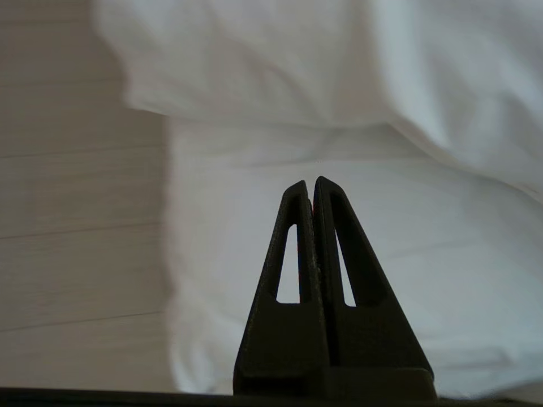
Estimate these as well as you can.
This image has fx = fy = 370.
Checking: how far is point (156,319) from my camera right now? 0.743 m
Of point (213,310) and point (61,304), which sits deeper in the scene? point (61,304)
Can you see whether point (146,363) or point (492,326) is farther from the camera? point (146,363)
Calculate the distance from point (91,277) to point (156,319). 0.161 m
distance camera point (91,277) 0.757 m
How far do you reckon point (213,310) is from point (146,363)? 0.557 m
